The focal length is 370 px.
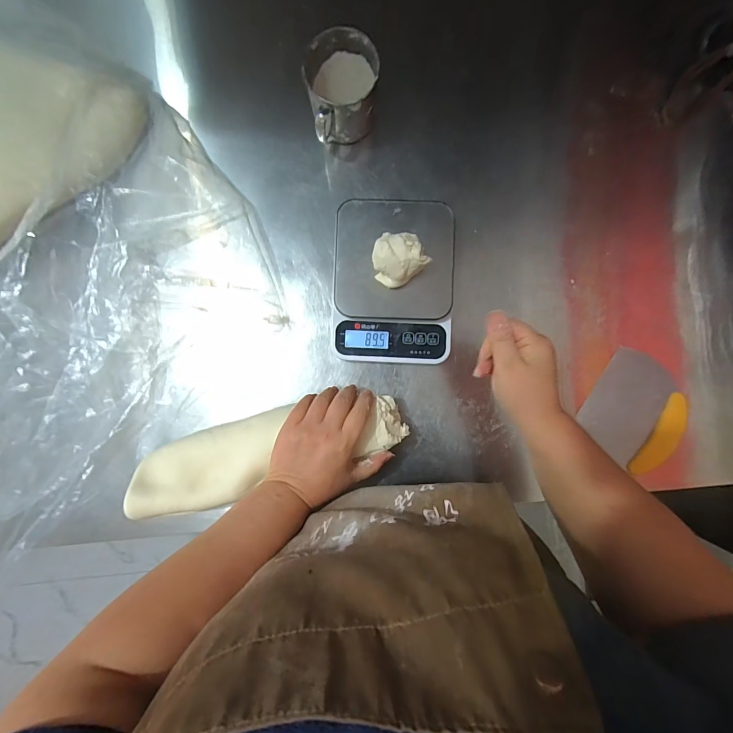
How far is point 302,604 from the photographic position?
18.4cm

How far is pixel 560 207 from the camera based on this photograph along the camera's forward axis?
48.3cm

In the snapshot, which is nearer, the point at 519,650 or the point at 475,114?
the point at 519,650

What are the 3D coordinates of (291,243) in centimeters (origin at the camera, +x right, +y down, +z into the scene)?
(-9.6, -15.9, 47.6)

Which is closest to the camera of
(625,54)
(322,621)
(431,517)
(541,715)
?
(541,715)

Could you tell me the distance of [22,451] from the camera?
46.8cm

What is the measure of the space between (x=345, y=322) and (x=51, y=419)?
395mm

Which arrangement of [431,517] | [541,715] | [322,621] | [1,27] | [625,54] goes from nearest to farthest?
[541,715], [322,621], [431,517], [1,27], [625,54]

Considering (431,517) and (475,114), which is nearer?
(431,517)

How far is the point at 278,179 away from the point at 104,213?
0.20 meters

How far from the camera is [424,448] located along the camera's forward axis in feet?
1.54

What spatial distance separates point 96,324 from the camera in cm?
40.4

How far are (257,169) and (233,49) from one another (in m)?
0.17

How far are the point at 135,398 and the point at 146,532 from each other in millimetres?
180

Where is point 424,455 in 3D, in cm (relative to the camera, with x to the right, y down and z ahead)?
(7.3, 11.3, 46.8)

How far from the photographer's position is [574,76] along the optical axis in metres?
0.46

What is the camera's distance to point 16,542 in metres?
0.42

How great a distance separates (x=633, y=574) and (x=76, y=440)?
59.3cm

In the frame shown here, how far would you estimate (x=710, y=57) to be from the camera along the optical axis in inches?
17.38

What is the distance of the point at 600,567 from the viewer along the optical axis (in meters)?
0.29

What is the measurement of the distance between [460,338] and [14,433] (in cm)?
58.1

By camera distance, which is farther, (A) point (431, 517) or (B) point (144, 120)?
(B) point (144, 120)

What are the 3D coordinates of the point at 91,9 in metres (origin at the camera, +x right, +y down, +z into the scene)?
(-0.393, -0.511, 0.528)
